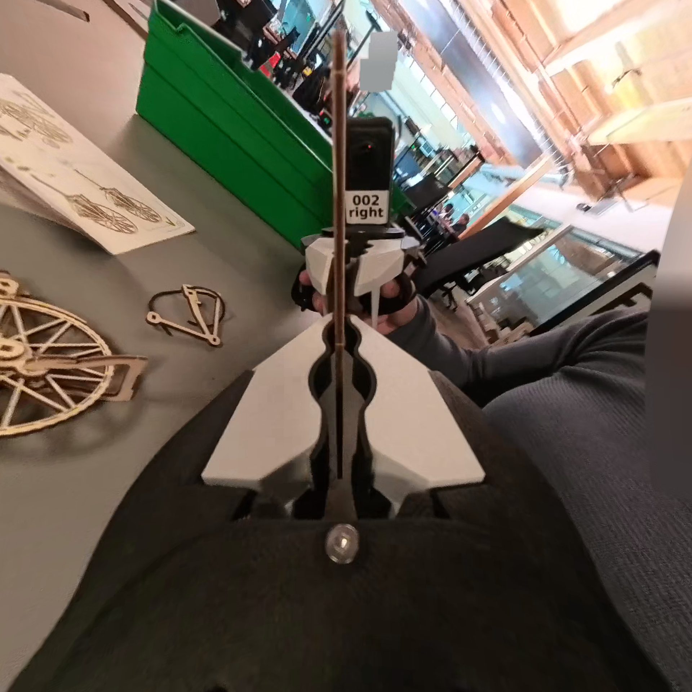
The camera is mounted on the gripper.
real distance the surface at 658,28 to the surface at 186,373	528.9 cm.
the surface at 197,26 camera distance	32.7 cm.
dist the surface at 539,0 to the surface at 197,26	629.9 cm.
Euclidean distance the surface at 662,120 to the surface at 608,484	547.4 cm.
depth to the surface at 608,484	20.6 cm.
